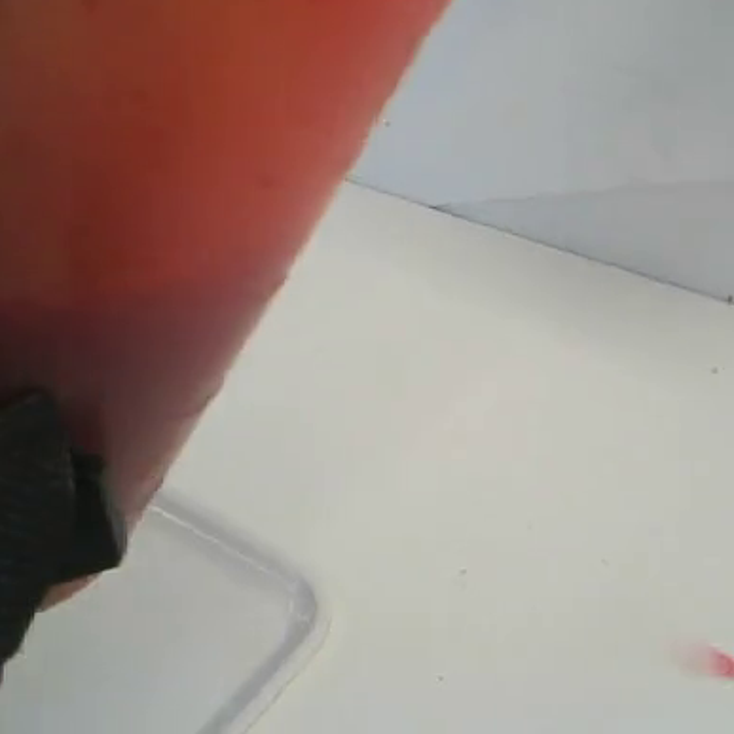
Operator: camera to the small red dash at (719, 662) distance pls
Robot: 15.9 in.
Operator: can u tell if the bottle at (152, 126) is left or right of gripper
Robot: Left.
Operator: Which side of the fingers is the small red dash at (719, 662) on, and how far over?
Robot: Right 4.8 in.
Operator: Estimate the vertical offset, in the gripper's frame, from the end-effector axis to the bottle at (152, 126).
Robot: Up 1.9 in.
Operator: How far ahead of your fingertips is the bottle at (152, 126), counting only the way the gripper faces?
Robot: 0.4 in.
